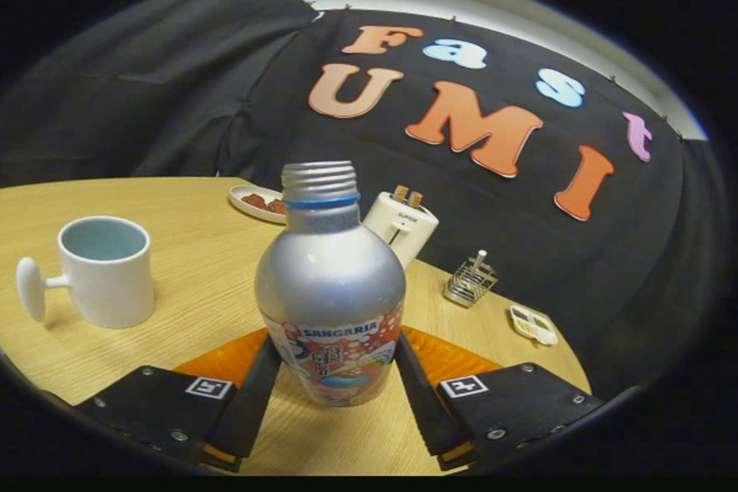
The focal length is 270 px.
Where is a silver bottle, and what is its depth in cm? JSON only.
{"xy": [330, 283], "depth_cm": 9.5}
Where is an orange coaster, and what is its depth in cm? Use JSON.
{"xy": [216, 365], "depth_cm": 9.7}
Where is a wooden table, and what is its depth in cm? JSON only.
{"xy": [192, 258], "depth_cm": 33.3}
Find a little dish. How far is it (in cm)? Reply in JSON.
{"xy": [534, 325], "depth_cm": 53.0}
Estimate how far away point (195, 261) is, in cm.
32.8
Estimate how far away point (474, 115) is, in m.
0.665
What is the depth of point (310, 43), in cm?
77.5
